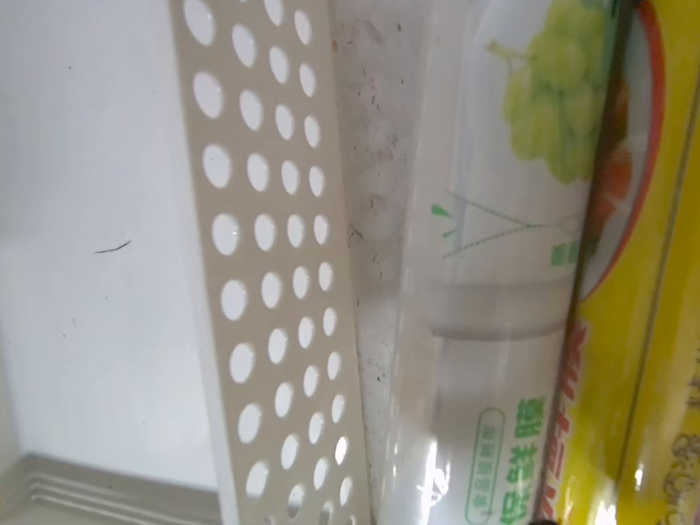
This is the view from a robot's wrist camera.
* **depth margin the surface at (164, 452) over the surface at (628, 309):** 0.120 m.
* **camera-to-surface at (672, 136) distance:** 0.094 m.
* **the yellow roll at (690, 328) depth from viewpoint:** 0.094 m.
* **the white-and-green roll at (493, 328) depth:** 0.107 m.
